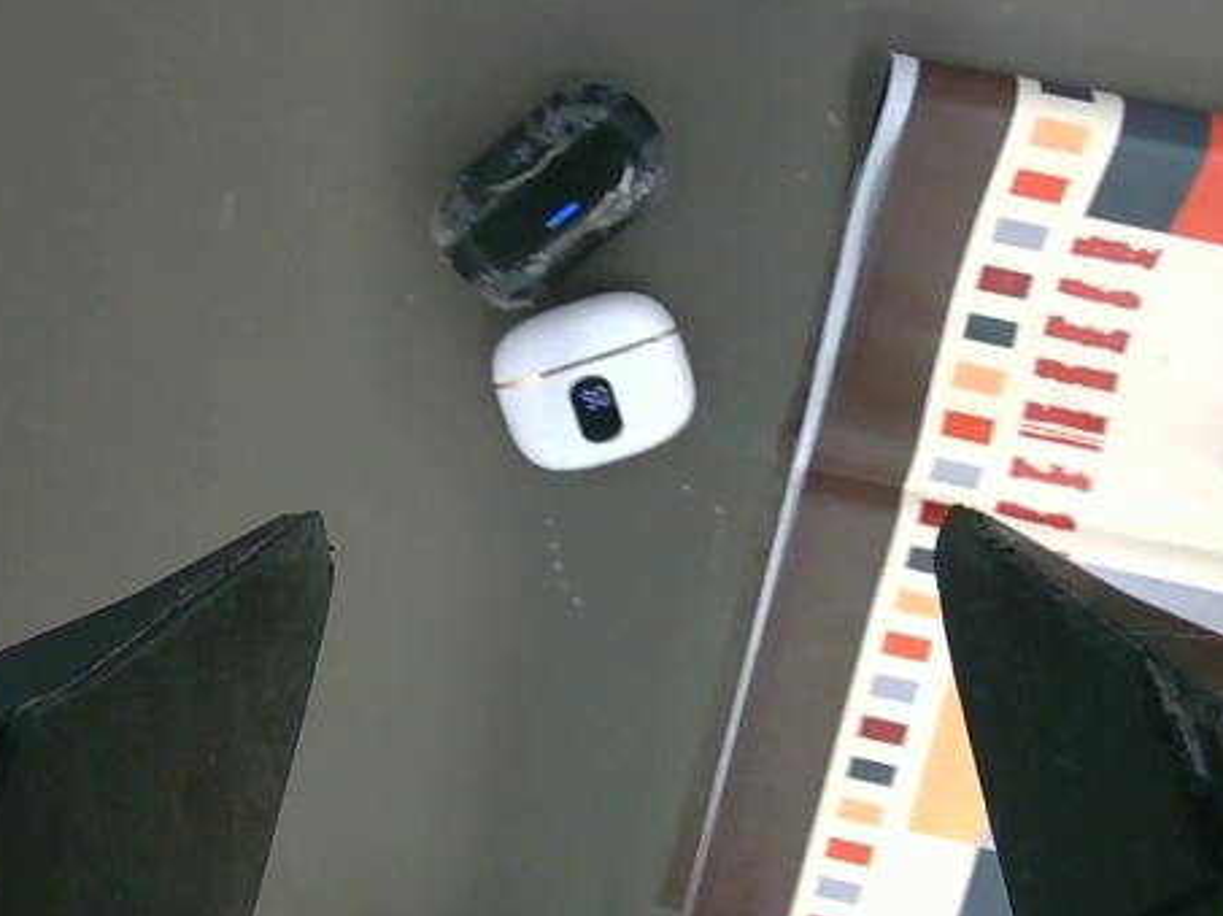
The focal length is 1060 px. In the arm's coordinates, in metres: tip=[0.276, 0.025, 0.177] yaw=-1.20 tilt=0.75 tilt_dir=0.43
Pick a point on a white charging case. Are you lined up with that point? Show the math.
White charging case: at (592, 376)
Spot straight below the gripper: (662, 409)
Error right in the image ≈ -0.018 m
Error up in the image ≈ 0.009 m
Image right, in the arm's axes = (cos(yaw), sin(yaw)) = (cos(-1.20), sin(-1.20)) = (0.362, -0.932)
Image up, in the arm's axes = (-sin(yaw), cos(yaw)) = (0.932, 0.362)
Move = error right * image right + error up * image up = -0.018 * (0.362, -0.932) + 0.009 * (0.932, 0.362) = (0.002, 0.020) m
Target = tip + move = (0.276, 0.025) + (0.002, 0.020) = (0.278, 0.045) m
Length of the move = sqrt(0.002^2 + 0.020^2) = 0.02010 m
Lined up (within 0.02 m)? 0.02010 >= 0.02, so no
